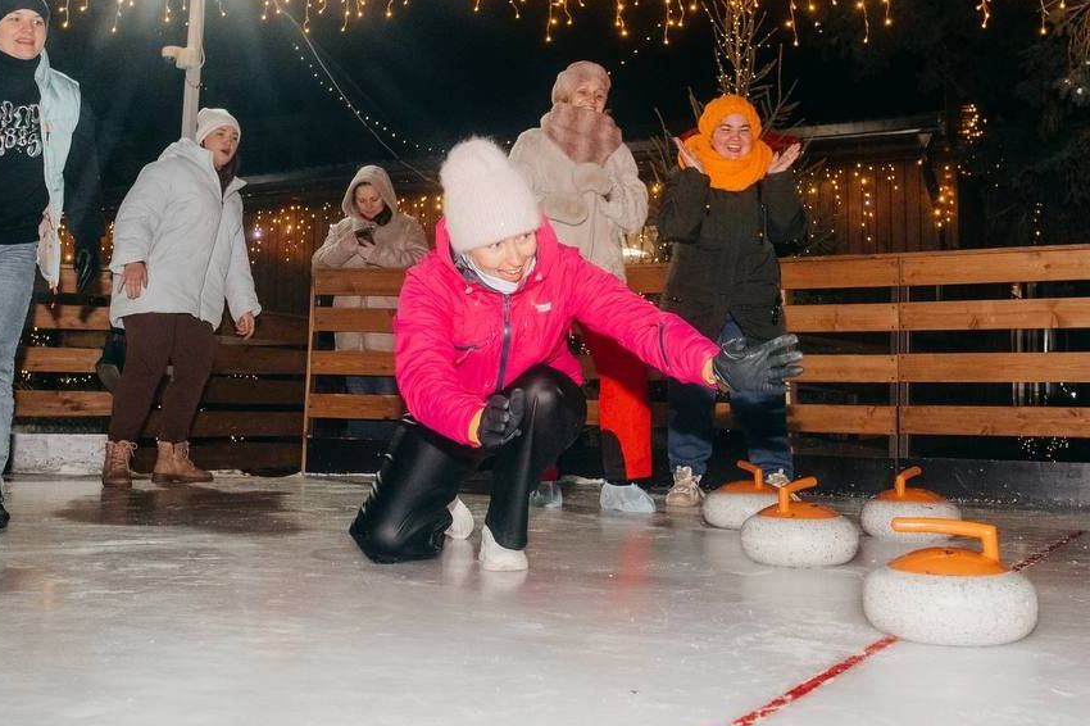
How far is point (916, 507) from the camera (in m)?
3.62
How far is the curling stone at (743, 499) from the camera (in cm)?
388.1
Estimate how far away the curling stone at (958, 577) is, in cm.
217.6
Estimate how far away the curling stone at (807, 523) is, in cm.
307.8
